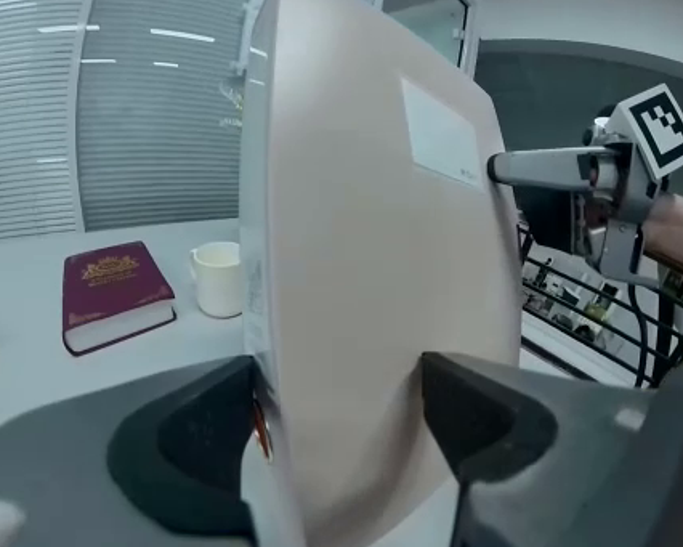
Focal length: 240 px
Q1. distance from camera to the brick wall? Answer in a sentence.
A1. I can't spot any brick wall.

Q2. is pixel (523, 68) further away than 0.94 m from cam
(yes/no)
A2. yes

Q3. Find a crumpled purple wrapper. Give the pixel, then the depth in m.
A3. I don't see any crumpled purple wrapper in this image.

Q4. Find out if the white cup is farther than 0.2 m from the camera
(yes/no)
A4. yes

